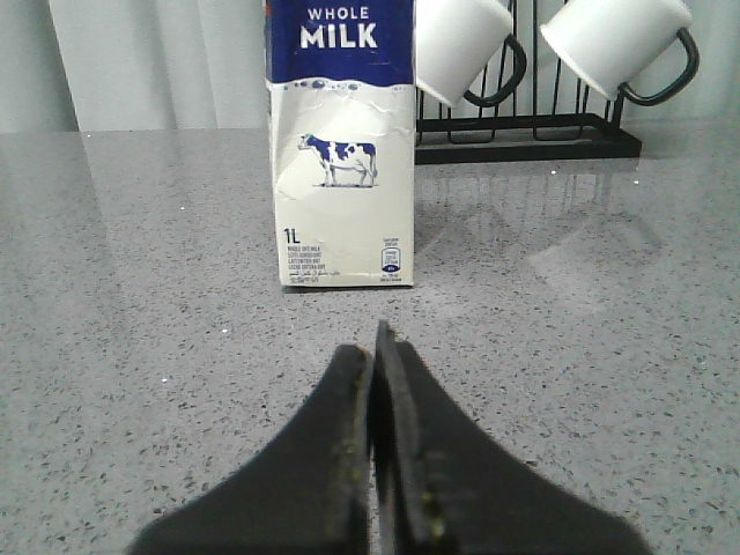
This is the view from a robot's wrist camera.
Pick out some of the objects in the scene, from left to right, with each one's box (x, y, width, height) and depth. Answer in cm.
1. milk carton: [265, 0, 150, 287], 27.4 cm
2. white mug: [415, 0, 111, 108], 45.9 cm
3. black metal rack: [415, 0, 227, 164], 65.2 cm
4. white mug: [540, 0, 158, 105], 46.5 cm

